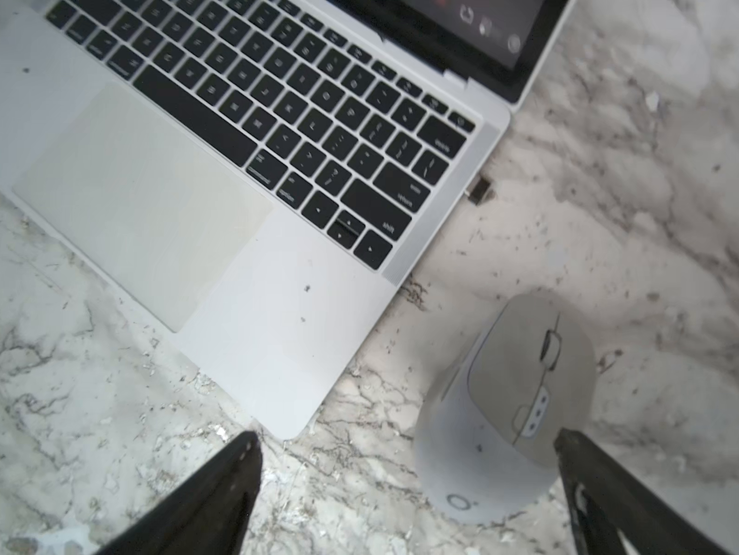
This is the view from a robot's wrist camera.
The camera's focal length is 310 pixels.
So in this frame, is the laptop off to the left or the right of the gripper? left
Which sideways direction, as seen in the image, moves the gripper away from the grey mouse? left
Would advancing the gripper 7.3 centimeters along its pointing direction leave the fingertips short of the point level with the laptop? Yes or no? Yes
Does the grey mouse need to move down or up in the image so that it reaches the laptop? up
